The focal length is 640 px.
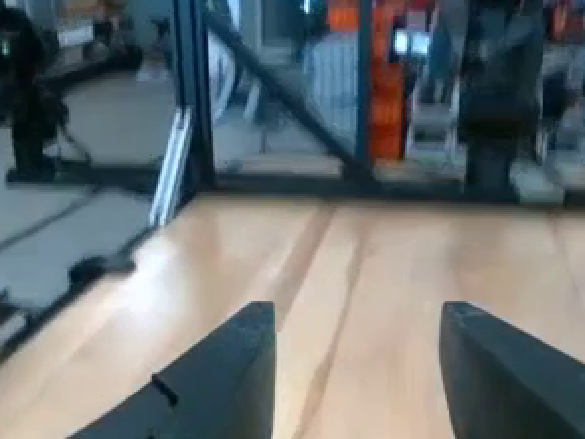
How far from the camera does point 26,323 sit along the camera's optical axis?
0.498 meters

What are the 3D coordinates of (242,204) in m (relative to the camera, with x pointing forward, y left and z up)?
(0.775, 0.061, 0.018)

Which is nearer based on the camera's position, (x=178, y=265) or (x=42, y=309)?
(x=42, y=309)

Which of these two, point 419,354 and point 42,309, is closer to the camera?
point 419,354

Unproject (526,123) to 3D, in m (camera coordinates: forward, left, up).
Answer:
(0.707, -0.260, 0.106)

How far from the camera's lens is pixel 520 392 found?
7.6 centimetres

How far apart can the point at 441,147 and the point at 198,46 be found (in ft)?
5.512

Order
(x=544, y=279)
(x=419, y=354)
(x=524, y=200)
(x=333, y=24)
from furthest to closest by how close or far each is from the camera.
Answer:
(x=333, y=24) > (x=524, y=200) > (x=544, y=279) > (x=419, y=354)

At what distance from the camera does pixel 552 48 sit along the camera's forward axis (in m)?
0.556

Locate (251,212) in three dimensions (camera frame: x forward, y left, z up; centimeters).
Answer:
(74.3, 4.7, 0.8)

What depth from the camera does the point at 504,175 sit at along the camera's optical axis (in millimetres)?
740

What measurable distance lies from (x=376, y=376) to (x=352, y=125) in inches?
92.32

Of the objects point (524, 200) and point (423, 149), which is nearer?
point (524, 200)

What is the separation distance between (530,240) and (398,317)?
22.5 centimetres

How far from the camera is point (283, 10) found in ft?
14.181

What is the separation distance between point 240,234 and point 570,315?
1.094 ft

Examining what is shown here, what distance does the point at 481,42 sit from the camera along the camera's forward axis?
1.854 ft

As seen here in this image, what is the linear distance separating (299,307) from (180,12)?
0.396 meters

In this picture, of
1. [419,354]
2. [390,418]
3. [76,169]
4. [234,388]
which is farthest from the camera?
[76,169]

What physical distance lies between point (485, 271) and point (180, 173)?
0.362 meters

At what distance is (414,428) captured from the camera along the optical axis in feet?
1.235

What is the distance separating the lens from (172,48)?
2.465 feet

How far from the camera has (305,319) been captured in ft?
1.653
